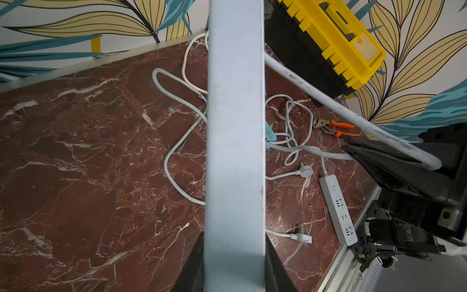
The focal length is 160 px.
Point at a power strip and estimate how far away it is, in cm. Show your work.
Pixel: (343, 223)
Edges: (330, 213), (346, 207)
Span in the image = sqrt((346 - 330)^2 + (213 - 207)^2) = 17 px
Physical span: about 5.0 cm
Depth = focal length * physical span / span in the image = 160 * 5.0 / 17 = 47.1 cm
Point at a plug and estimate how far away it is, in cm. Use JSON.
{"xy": [305, 170], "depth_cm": 45.3}
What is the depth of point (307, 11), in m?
0.46
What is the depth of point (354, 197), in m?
0.52
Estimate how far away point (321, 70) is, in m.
0.51
